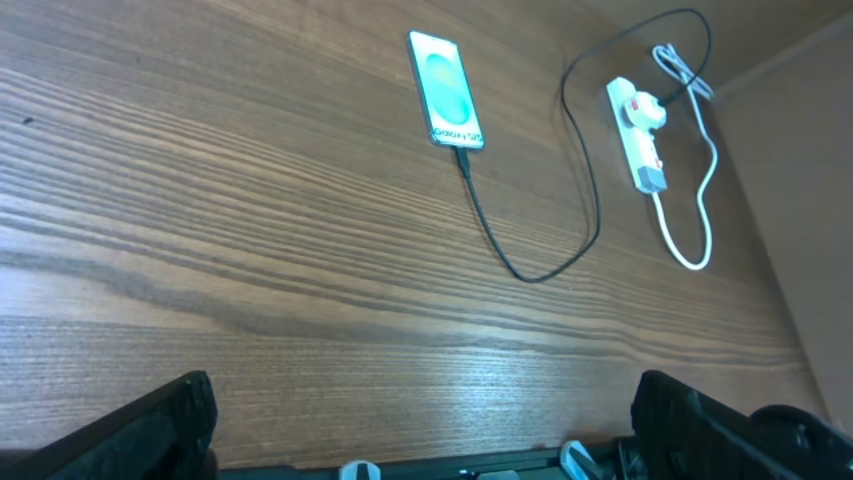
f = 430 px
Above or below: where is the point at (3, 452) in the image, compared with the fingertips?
In the image, the point at (3, 452) is below the fingertips.
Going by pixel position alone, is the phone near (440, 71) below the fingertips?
No.
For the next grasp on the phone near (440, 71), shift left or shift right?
right
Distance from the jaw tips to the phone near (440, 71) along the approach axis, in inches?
17.6 in from the fingertips.
